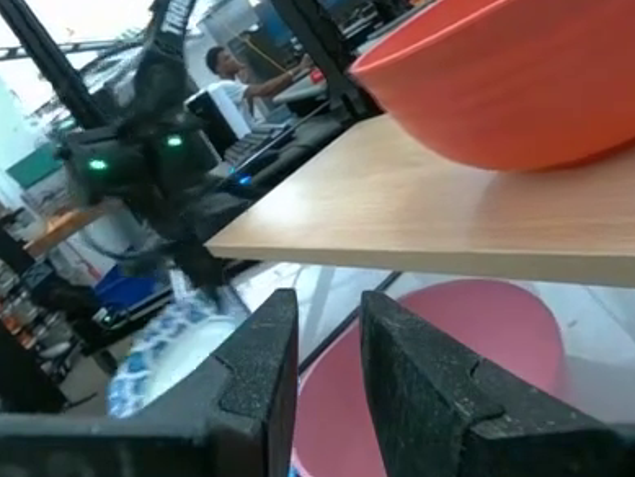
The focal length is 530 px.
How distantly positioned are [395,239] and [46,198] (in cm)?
297.0

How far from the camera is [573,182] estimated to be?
0.207 metres

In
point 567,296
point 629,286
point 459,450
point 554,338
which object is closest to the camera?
point 459,450

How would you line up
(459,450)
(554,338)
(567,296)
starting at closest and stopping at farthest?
(459,450) < (554,338) < (567,296)

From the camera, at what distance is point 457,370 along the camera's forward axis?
0.242 ft

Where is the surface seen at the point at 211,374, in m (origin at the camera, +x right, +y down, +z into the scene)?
(-0.014, 0.018, 0.069)

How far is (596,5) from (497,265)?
0.088 metres

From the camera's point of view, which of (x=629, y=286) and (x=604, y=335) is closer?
(x=629, y=286)

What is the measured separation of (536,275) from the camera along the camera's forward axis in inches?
7.24

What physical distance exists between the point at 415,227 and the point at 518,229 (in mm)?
56

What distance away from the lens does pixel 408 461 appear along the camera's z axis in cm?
8.2

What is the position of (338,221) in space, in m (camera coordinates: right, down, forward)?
(0.012, -0.010, 0.311)

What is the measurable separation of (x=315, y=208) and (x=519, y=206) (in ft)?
0.541

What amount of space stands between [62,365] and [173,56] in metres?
3.501

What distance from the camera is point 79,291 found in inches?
39.31

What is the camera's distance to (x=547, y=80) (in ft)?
0.579

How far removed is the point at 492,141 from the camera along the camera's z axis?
0.673 ft

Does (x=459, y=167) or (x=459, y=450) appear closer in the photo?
(x=459, y=450)

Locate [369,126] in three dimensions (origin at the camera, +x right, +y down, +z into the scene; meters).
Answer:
(0.046, -0.101, 0.482)

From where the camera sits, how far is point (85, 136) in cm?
50.8

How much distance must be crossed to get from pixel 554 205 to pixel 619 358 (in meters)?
0.168

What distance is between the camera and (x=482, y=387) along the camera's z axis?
2.70 inches
